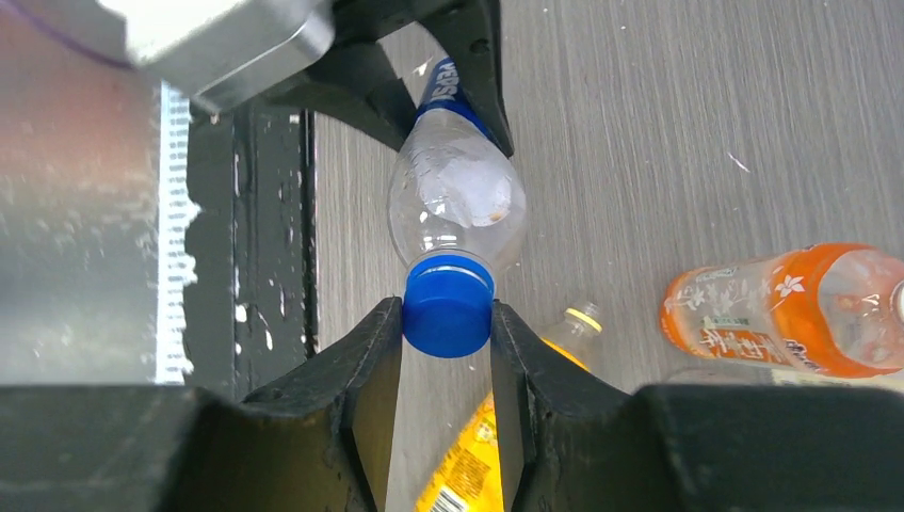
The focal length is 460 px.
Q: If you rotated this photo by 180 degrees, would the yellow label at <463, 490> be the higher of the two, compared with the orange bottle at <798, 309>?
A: yes
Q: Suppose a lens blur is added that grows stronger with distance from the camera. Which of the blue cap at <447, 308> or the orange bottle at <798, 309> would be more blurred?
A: the orange bottle
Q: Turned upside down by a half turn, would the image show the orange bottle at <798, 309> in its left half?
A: yes
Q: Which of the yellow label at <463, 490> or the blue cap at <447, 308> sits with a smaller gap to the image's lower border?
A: the yellow label
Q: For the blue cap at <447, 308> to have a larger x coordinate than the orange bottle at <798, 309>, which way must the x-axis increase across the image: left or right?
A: left
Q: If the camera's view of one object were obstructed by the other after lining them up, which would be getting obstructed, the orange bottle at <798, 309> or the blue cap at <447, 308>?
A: the orange bottle
